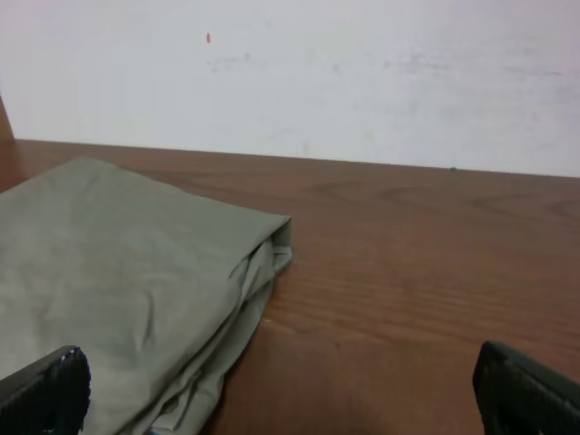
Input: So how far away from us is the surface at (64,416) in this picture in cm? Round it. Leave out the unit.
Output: 8
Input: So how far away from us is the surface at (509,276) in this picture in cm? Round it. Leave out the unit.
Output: 39
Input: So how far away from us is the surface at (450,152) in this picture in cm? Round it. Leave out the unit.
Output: 59
